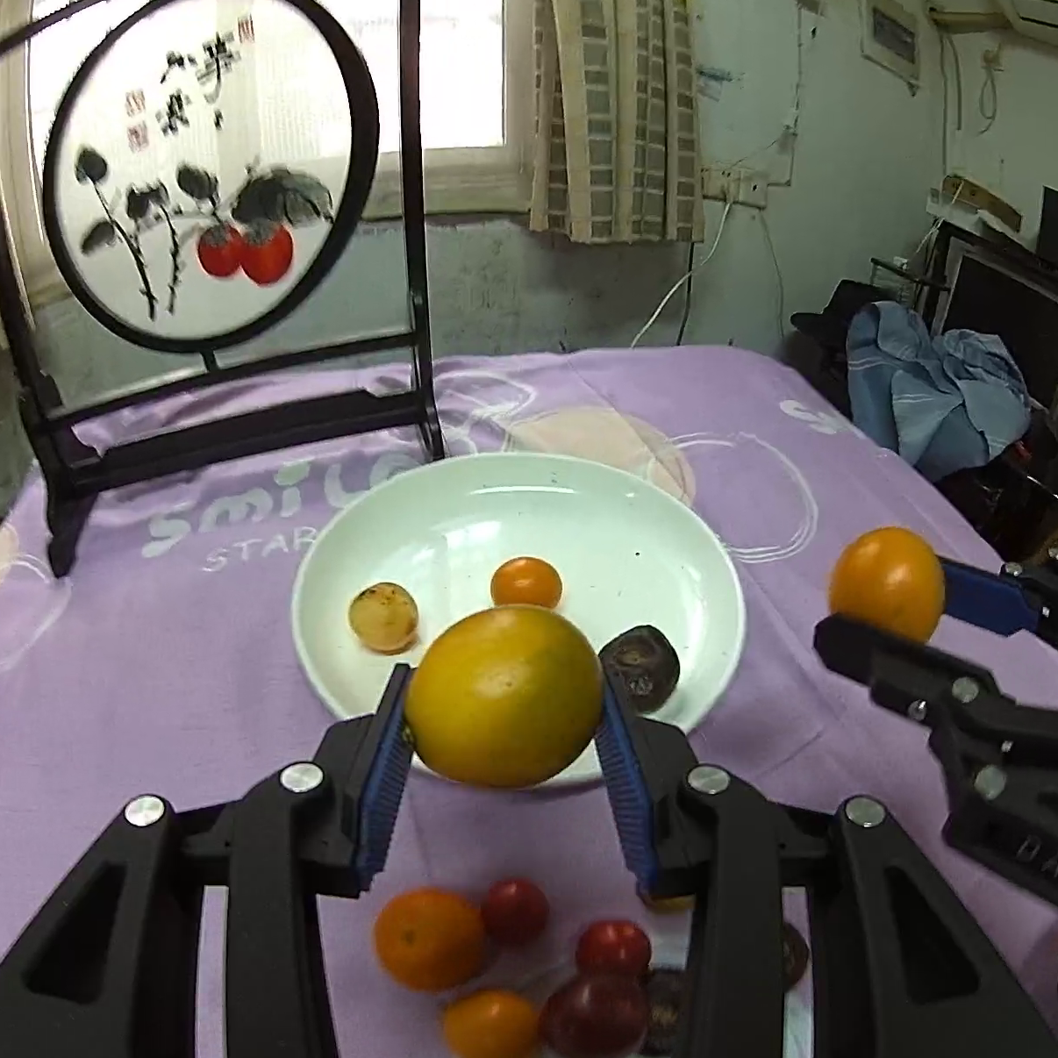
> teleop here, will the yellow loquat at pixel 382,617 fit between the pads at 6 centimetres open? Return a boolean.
true
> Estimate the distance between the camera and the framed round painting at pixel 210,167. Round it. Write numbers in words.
twenty-six centimetres
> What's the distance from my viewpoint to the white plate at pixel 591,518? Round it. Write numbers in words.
thirty-seven centimetres
